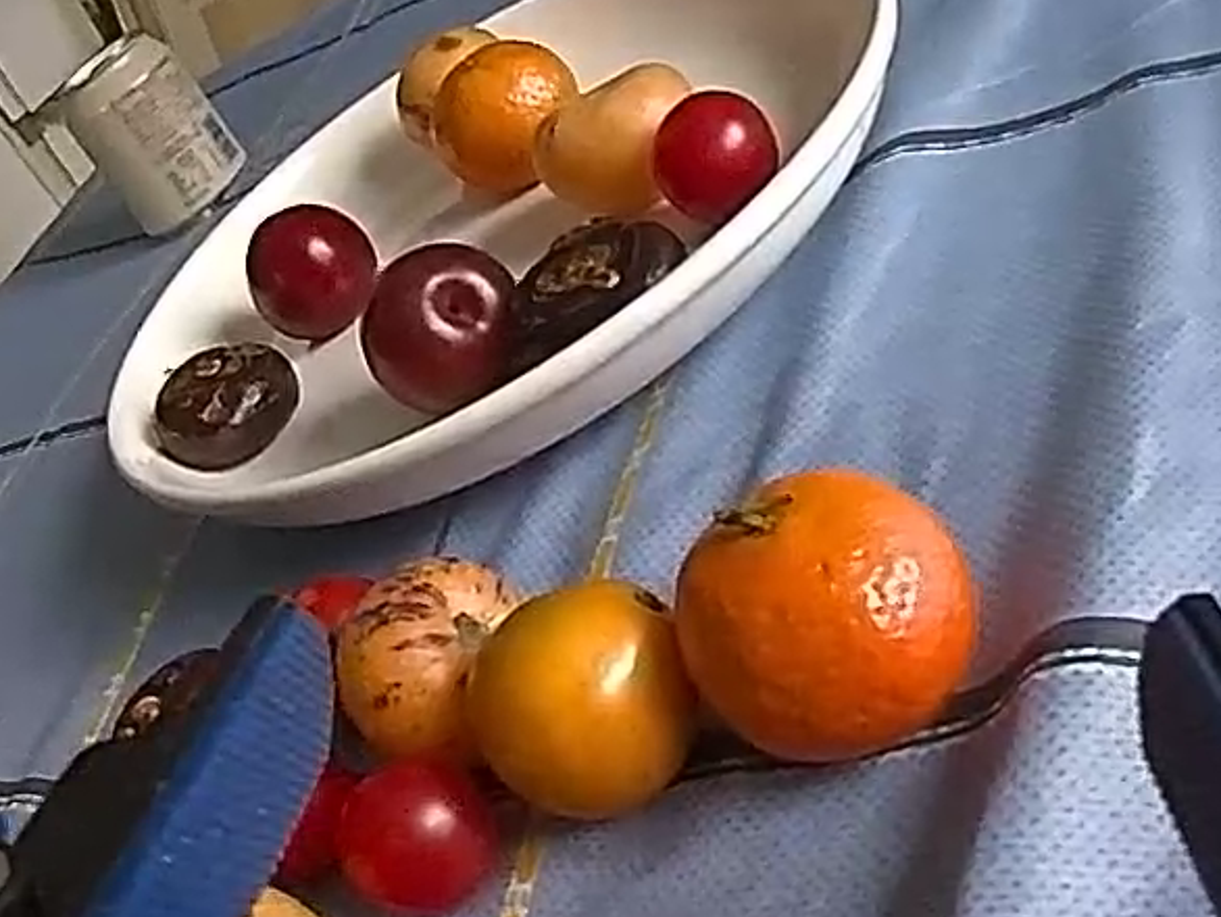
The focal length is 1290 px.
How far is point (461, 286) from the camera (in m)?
0.291
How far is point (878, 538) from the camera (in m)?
0.184
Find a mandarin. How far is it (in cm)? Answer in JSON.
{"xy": [824, 615], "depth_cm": 17.8}
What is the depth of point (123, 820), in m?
0.079
